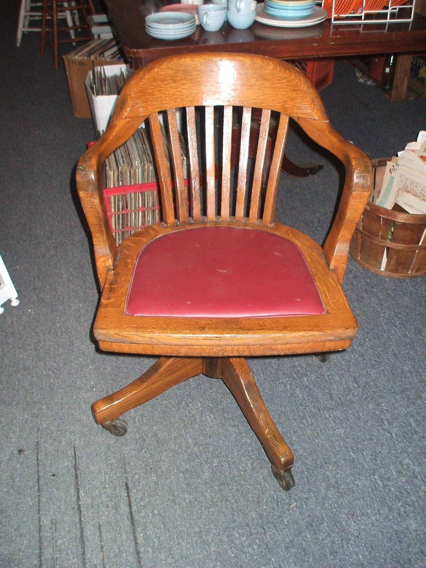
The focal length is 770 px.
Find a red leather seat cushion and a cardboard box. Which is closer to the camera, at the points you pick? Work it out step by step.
Red leather seat cushion: at (222, 275), depth ≈ 162.8 cm
Cardboard box: at (102, 100), depth ≈ 246.9 cm
Compare the depths: 162.8 < 246.9
Closer: red leather seat cushion
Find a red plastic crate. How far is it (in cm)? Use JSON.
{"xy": [132, 208], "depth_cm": 228.6}
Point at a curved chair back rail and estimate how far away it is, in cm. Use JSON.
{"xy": [227, 94], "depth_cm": 170.3}
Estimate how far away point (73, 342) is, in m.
2.128
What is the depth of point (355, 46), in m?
2.028
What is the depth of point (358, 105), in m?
3.344
